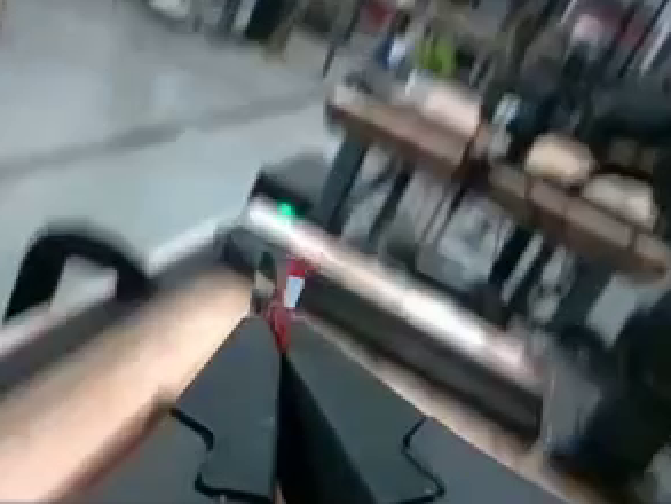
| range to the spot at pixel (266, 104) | 476 centimetres |
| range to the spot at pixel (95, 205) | 259 centimetres |
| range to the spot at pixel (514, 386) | 68 centimetres |
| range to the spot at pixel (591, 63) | 165 centimetres |
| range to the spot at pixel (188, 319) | 57 centimetres |
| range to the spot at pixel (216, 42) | 529 centimetres |
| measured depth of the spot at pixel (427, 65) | 206 centimetres |
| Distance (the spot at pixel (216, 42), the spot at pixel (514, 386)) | 500 centimetres |
